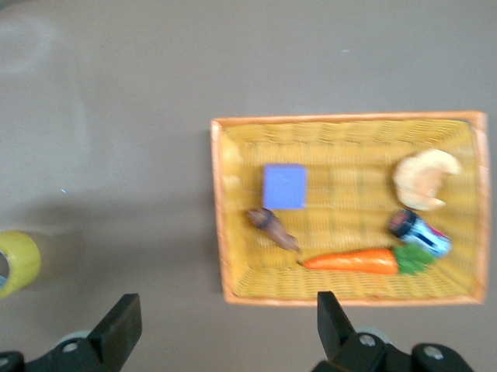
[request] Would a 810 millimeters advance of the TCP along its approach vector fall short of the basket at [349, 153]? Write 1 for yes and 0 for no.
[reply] 0
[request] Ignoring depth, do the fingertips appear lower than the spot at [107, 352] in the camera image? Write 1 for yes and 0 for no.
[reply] 0
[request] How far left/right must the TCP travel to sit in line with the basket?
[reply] right: 175 millimeters
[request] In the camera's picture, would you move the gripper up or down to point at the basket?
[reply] up
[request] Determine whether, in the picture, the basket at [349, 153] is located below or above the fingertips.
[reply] above
